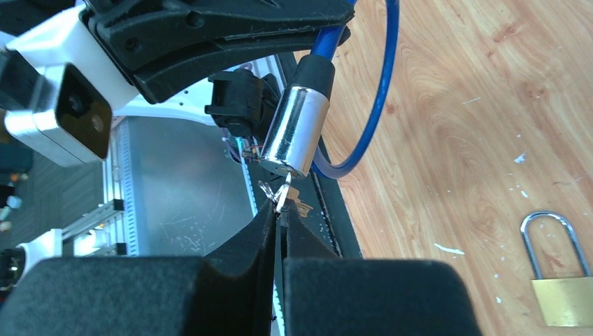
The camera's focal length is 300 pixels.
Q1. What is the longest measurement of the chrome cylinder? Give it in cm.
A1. 4.3 cm

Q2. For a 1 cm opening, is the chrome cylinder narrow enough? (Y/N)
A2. N

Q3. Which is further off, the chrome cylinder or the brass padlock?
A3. the brass padlock

